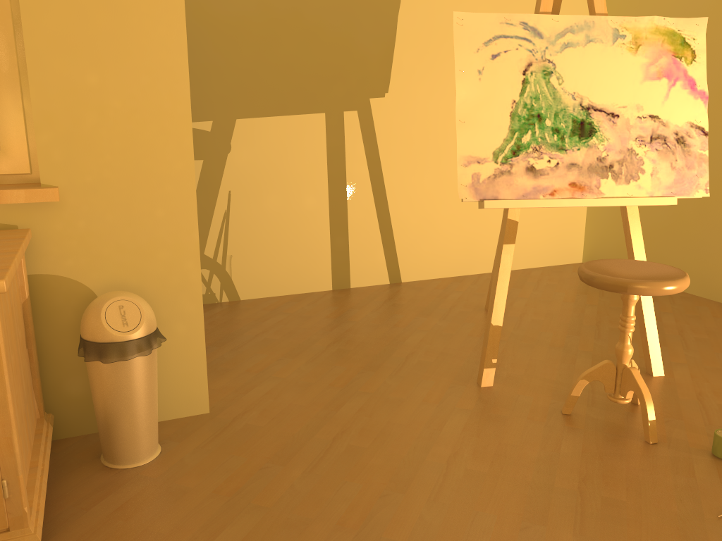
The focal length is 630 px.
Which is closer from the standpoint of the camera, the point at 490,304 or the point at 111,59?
the point at 111,59

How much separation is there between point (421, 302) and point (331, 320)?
61 centimetres

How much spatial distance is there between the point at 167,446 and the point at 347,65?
2.44 meters

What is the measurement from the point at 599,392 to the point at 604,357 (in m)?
0.40

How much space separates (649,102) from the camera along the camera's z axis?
249cm

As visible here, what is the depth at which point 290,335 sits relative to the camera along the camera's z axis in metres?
3.09

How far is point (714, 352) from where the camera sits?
9.43 feet

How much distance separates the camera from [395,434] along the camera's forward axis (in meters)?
2.12

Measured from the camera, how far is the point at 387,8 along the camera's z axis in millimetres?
3657

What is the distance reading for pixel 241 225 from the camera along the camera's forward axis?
11.8 ft

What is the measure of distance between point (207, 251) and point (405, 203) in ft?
4.18

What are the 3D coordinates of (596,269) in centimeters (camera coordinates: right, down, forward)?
(81, 0, 215)

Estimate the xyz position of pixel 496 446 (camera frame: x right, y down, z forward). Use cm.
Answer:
(44, 58, 204)

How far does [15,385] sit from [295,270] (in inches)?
89.3

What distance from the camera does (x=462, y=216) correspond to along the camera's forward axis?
417 cm

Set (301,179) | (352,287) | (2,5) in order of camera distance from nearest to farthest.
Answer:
1. (2,5)
2. (301,179)
3. (352,287)

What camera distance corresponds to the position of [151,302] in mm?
2111

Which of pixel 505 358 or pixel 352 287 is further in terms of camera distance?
pixel 352 287

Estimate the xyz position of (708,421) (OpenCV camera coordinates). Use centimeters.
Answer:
(123, 54, 222)

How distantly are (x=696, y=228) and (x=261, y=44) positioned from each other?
2.77 metres

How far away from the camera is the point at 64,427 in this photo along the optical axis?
82.1 inches

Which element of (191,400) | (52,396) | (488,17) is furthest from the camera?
(488,17)

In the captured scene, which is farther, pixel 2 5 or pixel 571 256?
pixel 571 256
